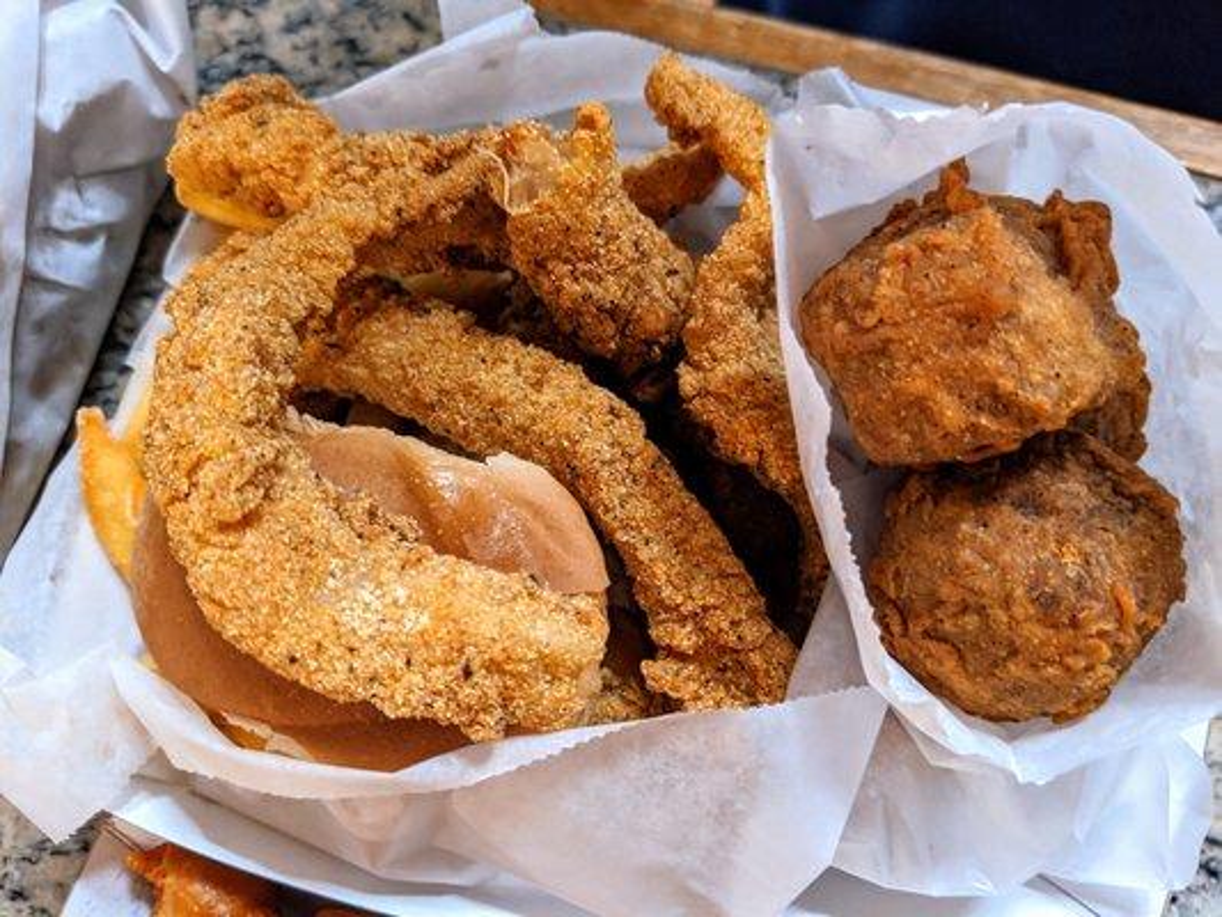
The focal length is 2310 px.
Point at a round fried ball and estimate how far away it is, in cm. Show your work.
Position in the image: (980, 328)
Edges: (805, 328), (1136, 333)
Size in the image = √((1136 - 805)² + (333 - 328)²) = 331 px
Real size ≈ 5.8 cm
Distance = focal length · real size / size in the image = 2310 · 5.8 / 331 = 40.5 cm
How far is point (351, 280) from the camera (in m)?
0.471
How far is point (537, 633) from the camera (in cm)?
42.3
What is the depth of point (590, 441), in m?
0.456
